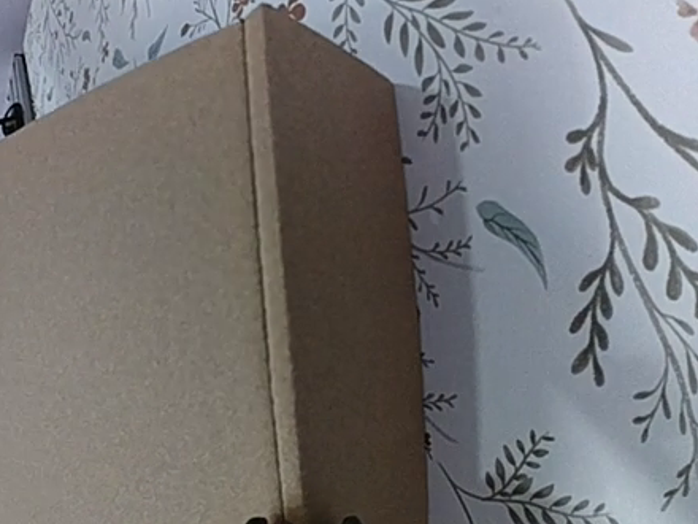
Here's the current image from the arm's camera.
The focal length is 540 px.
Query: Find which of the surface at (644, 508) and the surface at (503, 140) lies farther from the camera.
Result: The surface at (503, 140)
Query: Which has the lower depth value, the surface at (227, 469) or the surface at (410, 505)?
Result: The surface at (227, 469)
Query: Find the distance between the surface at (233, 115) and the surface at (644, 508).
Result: 4.6 in
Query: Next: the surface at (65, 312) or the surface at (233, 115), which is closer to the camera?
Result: The surface at (233, 115)
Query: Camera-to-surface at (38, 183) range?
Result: 5.1 in
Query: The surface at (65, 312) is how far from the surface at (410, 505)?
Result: 4.0 in
